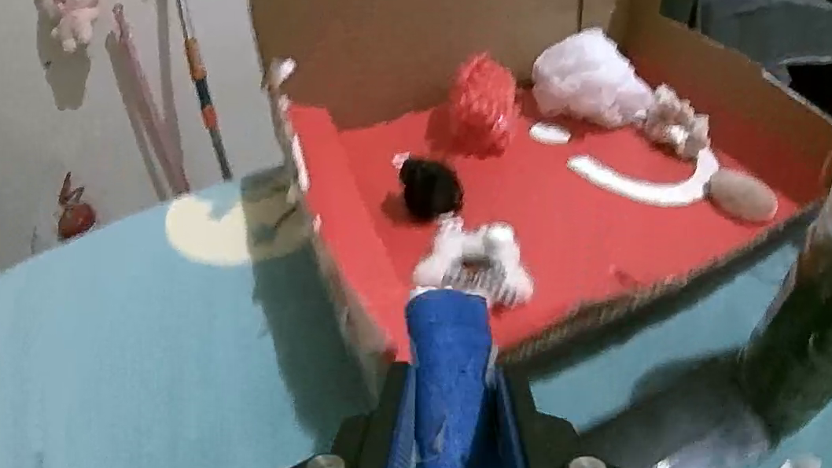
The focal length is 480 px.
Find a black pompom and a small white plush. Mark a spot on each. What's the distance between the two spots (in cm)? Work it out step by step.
Black pompom: pixel (431, 186), depth ≈ 27.4 cm
Small white plush: pixel (478, 260), depth ≈ 24.9 cm
Offset in the image plane ≈ 5.0 cm
Depth offset = 27.4 - 24.9 = 2.5 cm
Total distance = sqrt(offset in the image plane^2 + depth offset^2) = sqrt(5.0^2 + 2.5^2) = 5.6 cm
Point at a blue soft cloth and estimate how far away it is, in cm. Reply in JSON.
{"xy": [454, 434], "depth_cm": 10.6}
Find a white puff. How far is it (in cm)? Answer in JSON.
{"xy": [588, 79], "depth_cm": 34.3}
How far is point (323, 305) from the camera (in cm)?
25.1
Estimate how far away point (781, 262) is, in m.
0.265
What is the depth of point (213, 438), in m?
0.192
